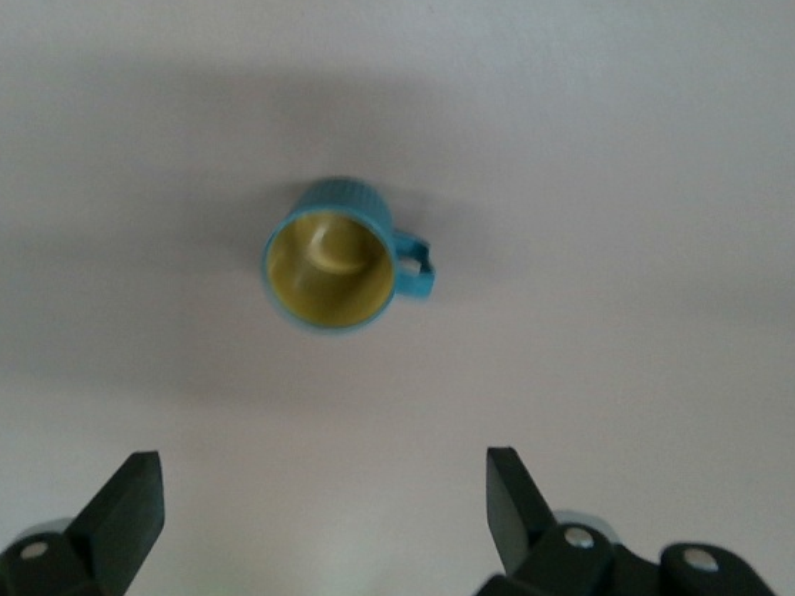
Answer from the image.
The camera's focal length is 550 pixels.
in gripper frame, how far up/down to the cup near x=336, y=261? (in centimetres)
Up 2.6 cm.
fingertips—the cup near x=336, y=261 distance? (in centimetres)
27.0 cm.
